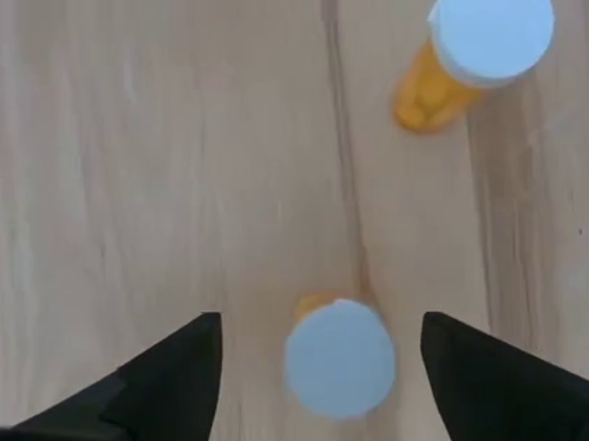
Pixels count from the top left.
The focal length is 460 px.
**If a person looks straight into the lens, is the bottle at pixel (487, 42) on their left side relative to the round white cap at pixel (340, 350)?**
yes

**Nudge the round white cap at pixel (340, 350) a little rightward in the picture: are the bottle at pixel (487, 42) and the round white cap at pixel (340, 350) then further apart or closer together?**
closer together

